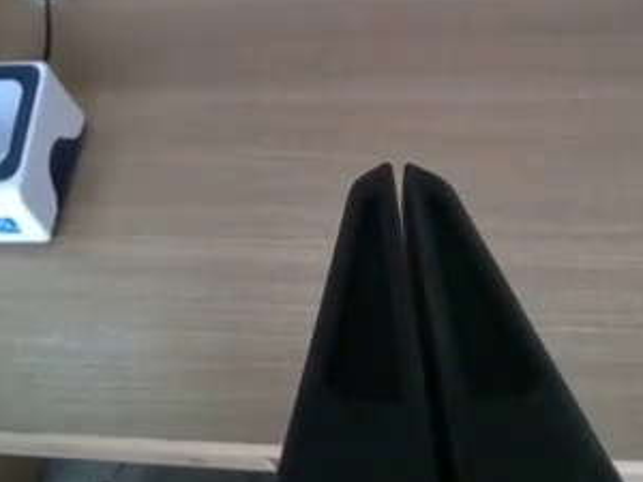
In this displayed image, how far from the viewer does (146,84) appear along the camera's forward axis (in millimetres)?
533

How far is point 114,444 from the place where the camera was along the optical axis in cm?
39.3

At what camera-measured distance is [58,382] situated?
0.413 metres

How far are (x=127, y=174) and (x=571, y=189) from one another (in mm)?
300

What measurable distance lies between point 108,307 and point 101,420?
0.072 m

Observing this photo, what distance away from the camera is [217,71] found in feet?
1.743

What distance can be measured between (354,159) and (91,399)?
225 millimetres

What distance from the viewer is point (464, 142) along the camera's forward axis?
47.3 cm

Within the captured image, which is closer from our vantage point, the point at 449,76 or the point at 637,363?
the point at 637,363

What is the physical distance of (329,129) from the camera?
0.491 metres

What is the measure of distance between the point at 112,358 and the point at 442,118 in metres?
0.269

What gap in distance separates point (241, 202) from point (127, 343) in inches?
4.58

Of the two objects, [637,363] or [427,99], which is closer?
[637,363]

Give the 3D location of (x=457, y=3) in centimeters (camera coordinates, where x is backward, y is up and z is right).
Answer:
(-54.2, 18.7, 10.8)

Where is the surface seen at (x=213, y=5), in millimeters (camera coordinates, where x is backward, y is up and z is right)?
(-572, 194, -88)

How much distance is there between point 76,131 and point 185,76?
0.092 metres

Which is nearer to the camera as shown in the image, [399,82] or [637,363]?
[637,363]

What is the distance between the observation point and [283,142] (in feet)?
1.606

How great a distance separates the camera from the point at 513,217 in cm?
43.9

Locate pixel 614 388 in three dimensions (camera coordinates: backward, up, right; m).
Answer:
(-0.379, -0.081, 0.161)

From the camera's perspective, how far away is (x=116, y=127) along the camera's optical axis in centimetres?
51.4
